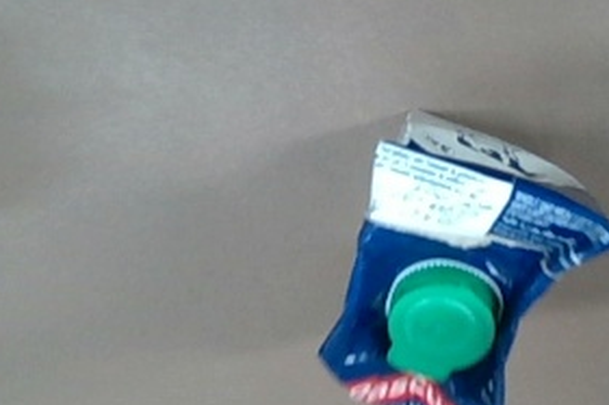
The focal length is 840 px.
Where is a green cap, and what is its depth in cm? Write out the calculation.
Position in the image: (436, 319)
Edges: (386, 308), (496, 335)
Apparent size = sqrt((496 - 386)^2 + (335 - 308)^2) = 113 px
Physical size: about 3.2 cm
Depth = focal length * physical size / apparent size = 840 * 3.2 / 113 = 23.8 cm
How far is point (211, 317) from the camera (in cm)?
42.8
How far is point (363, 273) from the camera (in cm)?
23.5
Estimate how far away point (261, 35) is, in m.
0.407
